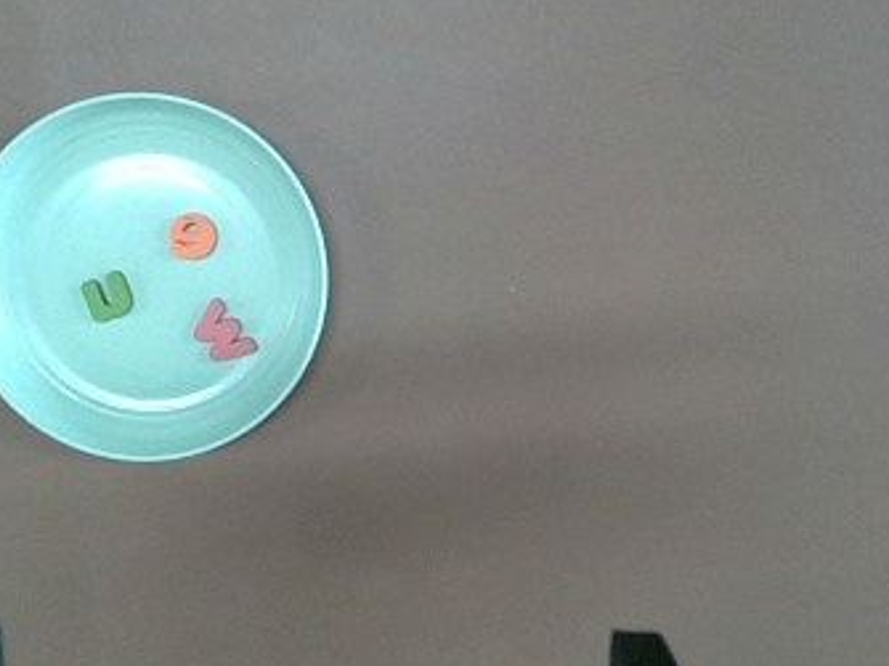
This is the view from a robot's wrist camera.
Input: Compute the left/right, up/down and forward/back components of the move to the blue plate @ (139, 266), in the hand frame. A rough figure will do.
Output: 12 cm to the left, then 2 cm up, then 41 cm forward.
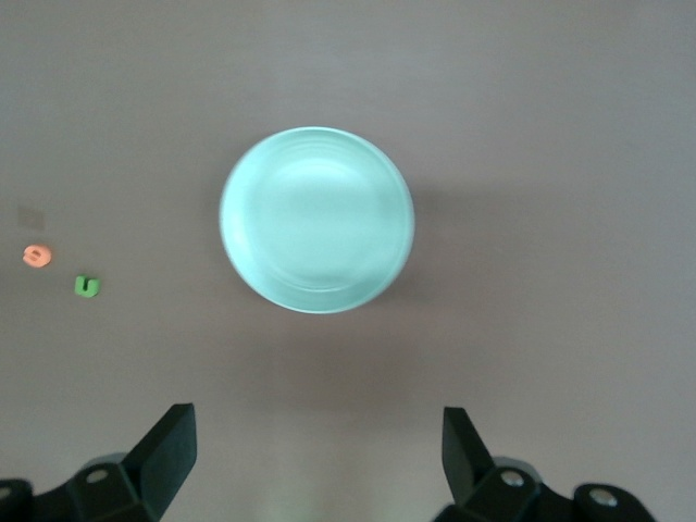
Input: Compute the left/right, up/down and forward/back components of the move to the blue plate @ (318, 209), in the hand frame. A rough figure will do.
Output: 2 cm to the left, then 8 cm up, then 30 cm forward.
